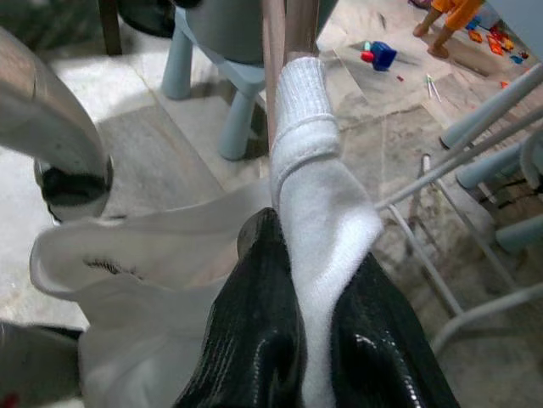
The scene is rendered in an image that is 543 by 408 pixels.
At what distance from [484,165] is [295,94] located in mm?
1304

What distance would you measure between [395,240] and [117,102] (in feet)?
3.035

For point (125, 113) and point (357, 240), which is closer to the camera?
point (357, 240)

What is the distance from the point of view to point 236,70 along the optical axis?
0.808 m

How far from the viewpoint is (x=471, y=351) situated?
0.949m

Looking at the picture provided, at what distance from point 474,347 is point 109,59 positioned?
1367 mm

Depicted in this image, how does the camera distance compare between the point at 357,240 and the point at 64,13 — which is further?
the point at 64,13

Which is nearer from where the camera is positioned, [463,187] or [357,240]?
[357,240]

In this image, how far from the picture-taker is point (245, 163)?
1.028 m

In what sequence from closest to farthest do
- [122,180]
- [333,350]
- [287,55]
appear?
[333,350] → [287,55] → [122,180]

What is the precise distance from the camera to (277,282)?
2.44 inches

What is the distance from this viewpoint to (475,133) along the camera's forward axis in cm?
74.5

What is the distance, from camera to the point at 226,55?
2.624ft

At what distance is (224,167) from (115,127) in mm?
324

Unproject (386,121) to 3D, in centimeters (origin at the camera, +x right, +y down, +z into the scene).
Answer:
(43.6, -29.4, 129.6)

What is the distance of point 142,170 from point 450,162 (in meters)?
0.788

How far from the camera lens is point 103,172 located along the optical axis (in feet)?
1.542

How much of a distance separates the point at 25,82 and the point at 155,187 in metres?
0.637

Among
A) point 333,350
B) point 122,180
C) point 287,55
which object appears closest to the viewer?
point 333,350

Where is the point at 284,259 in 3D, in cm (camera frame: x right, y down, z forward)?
(0.3, 1.2, 6.7)

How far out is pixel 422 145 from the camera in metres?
1.289

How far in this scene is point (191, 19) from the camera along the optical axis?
762 mm

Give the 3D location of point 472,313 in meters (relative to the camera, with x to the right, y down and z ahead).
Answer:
(0.472, 0.266, 0.802)
